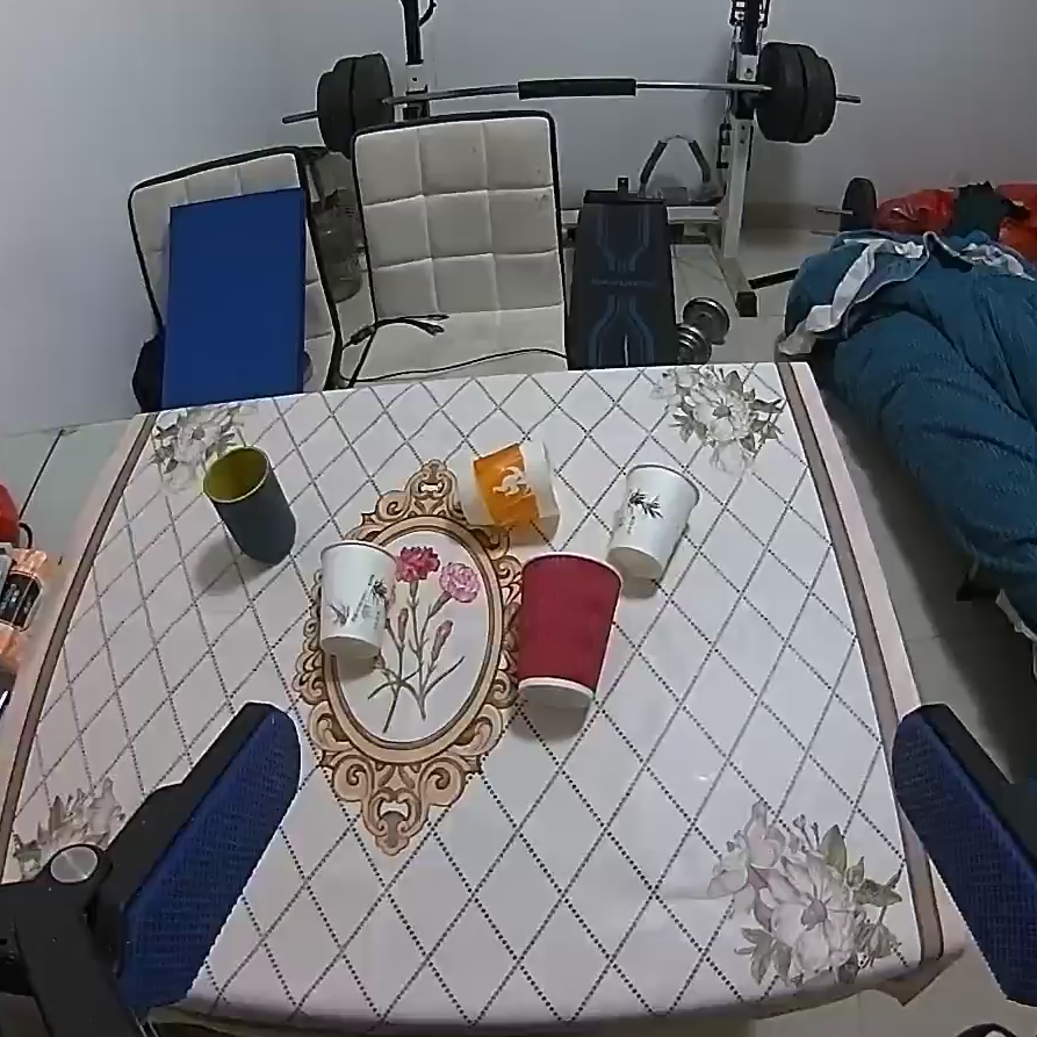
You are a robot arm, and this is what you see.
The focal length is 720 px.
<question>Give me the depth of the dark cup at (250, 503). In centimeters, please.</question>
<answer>about 62.0 centimeters</answer>
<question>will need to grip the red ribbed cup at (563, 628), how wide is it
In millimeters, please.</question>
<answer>about 73 millimeters</answer>
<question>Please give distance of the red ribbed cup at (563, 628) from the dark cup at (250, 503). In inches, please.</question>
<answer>about 12.6 inches</answer>
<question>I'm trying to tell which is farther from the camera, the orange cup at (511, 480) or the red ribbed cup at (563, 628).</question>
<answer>the orange cup</answer>
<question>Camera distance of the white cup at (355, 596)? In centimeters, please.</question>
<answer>about 59.5 centimeters</answer>
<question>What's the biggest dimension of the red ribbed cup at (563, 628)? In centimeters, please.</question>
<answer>about 12.1 centimeters</answer>
